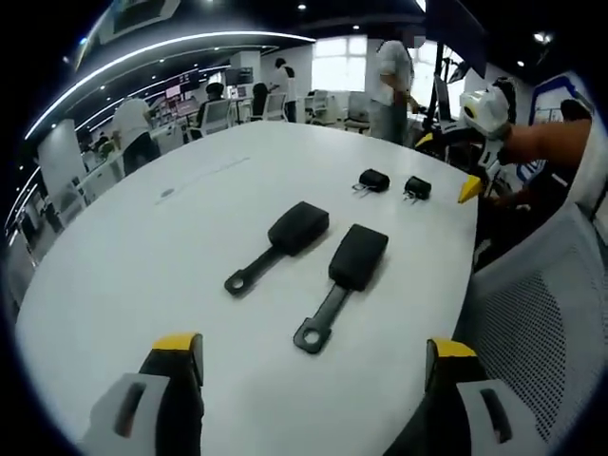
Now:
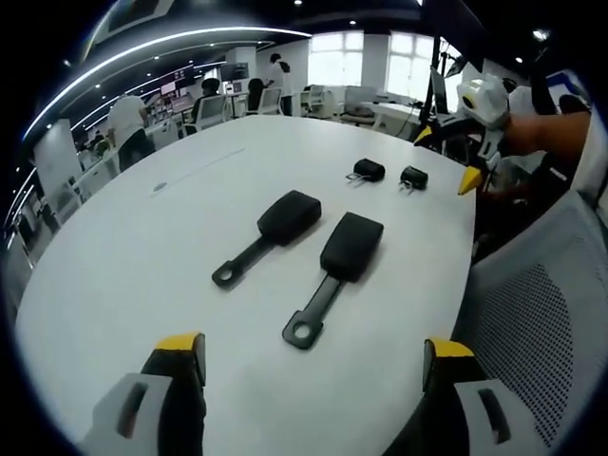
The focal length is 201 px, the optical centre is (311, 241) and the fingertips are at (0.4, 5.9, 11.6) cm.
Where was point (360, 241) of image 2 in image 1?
[366, 252]
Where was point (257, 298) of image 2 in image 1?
[268, 306]
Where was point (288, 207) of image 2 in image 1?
[297, 219]
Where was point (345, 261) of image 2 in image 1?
[352, 271]
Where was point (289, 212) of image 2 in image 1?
[298, 223]
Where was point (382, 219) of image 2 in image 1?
[387, 231]
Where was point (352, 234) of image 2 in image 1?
[359, 245]
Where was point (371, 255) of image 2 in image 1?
[377, 264]
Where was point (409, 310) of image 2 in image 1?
[413, 317]
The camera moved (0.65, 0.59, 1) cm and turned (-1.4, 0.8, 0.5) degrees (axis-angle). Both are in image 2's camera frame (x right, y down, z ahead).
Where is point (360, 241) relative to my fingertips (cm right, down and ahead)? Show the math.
Match in image 1: (366, 252)
Lens distortion: small
With the camera's turn undone = (366, 252) rotated by (1.4, -0.8, -0.5) degrees = (363, 247)
Disparity in y = 247 − 241 = 6 px, too small to triangulate
Depth ≈ 20.3 cm
Right of the camera = (x − centre x) × depth / focal length = (360 − 311) × 20.3 / 201 = 4.9 cm
Down from the camera = (y − centre y) × depth / focal length = (241 − 241) × 20.3 / 201 = 0.0 cm
Offset = (right, down, depth) − fingertips = (4.9, 0.0, 20.3) − (0.4, 5.9, 11.6) = (4.5, -5.9, 8.7) cm
Between the fingers? no
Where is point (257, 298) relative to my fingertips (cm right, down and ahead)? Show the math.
Match in image 1: (268, 306)
Lens distortion: small
With the camera's turn undone = (268, 306) rotated by (1.4, -0.8, -0.5) degrees = (266, 301)
Disparity in x = 266 − 257 = 9 px, too small to triangulate
Depth ≈ 18.6 cm
Right of the camera ≈ -5.2 cm
Down from the camera ≈ 5.6 cm
Offset = (right, down, depth) − fingertips = (-5.2, 5.6, 18.6) − (0.4, 5.9, 11.6) = (-5.6, -0.3, 7.0) cm
Between the fingers? no
